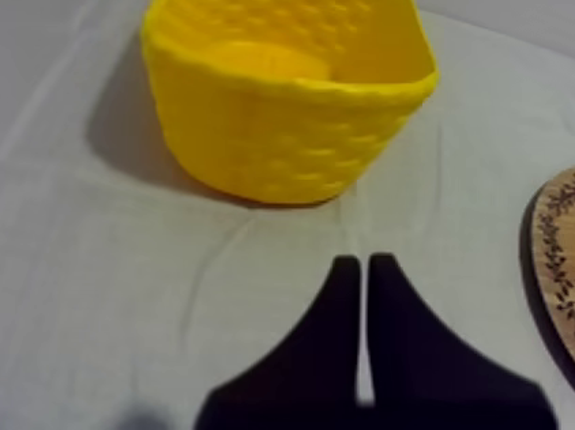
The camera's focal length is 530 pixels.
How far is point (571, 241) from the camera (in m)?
0.423
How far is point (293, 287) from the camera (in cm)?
32.8
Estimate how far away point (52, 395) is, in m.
0.227
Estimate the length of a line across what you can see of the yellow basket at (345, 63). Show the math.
Real size ≈ 17.5 cm
Edge pixels: (141, 36), (418, 105)
Size in the image = √((418 - 141)² + (105 - 36)²) = 285 px
